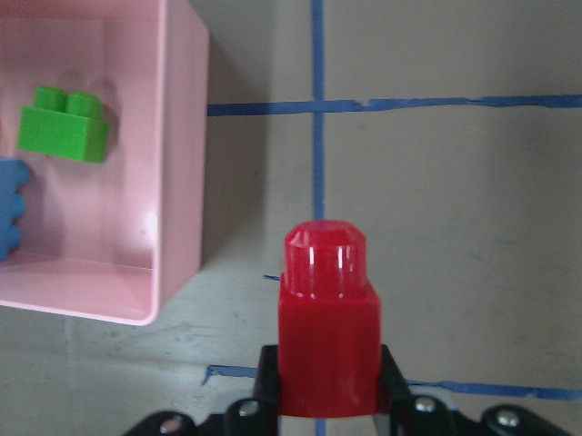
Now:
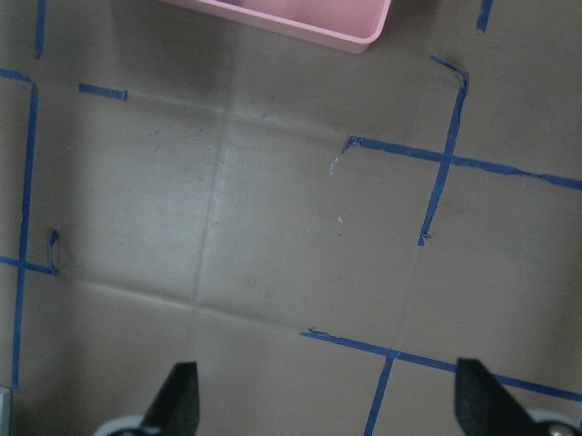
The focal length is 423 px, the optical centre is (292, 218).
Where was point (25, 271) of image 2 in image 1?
out of view
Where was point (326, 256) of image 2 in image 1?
out of view
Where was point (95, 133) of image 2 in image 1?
out of view
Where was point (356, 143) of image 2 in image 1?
[215, 372]
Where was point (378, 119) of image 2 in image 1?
[232, 342]
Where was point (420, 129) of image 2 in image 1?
hidden
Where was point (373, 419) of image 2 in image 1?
out of view
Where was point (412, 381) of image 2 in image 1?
out of view
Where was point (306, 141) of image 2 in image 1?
[160, 376]
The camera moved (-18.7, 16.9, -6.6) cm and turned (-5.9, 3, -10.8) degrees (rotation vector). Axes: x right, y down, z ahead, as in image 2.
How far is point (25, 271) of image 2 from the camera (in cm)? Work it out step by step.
In image 1: out of view, so can't triangulate
Estimated depth ≈ 55.7 cm
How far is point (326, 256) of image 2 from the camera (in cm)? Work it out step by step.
In image 1: out of view, so can't triangulate
Estimated depth ≈ 50.0 cm
